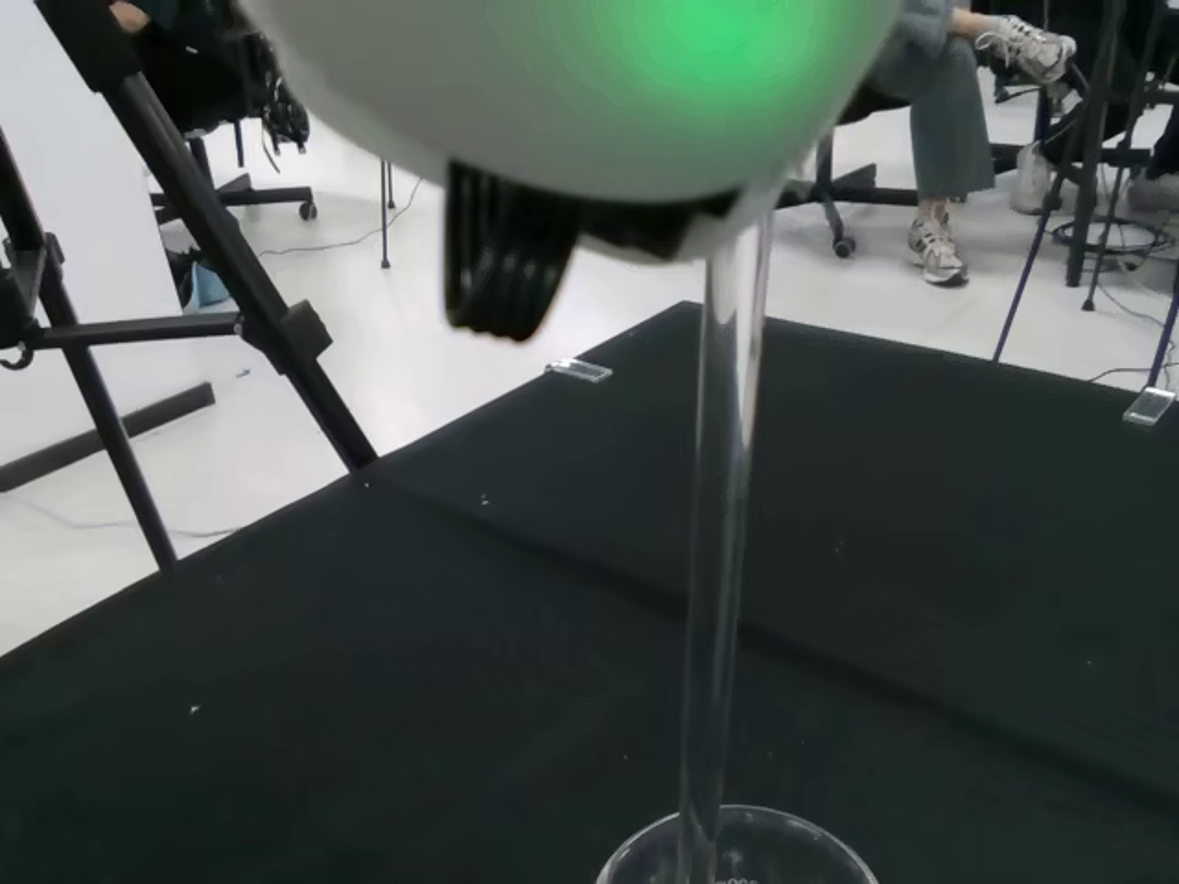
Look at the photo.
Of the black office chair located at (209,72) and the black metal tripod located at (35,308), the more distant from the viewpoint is the black office chair.
